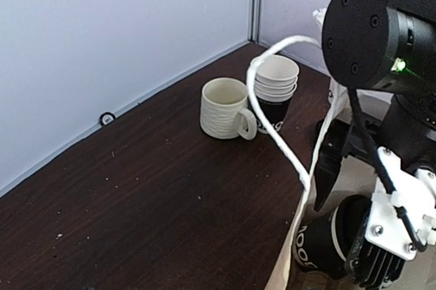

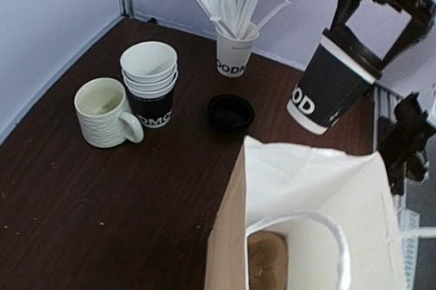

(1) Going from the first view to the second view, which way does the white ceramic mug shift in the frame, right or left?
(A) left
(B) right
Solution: (A) left
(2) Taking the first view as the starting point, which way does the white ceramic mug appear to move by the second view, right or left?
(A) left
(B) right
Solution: (A) left
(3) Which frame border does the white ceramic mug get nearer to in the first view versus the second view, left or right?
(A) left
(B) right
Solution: (B) right
